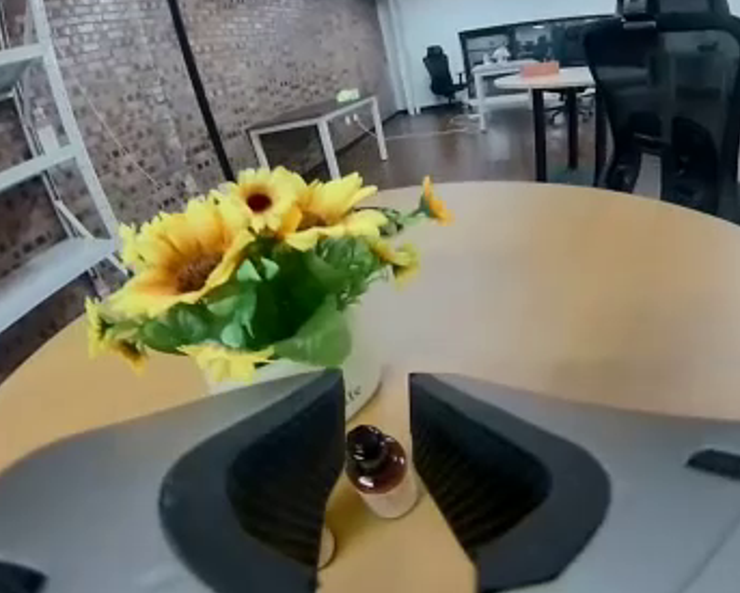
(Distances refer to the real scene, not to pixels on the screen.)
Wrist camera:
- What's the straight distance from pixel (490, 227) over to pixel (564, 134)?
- 3.41 m
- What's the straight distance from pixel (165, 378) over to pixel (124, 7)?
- 2.47 m
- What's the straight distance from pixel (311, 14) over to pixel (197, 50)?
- 1.90 m
